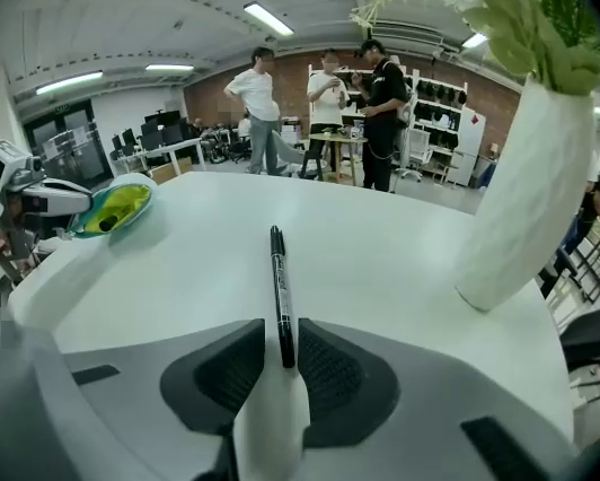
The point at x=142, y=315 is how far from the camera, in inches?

4.3 inches

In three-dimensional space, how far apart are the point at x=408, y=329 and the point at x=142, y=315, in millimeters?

222 millimeters

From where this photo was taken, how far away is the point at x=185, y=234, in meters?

0.204 meters

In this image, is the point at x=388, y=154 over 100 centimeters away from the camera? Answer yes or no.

Yes

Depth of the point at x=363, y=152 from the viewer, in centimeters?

170.8 centimeters

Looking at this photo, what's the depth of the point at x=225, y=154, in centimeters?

381.8 centimeters

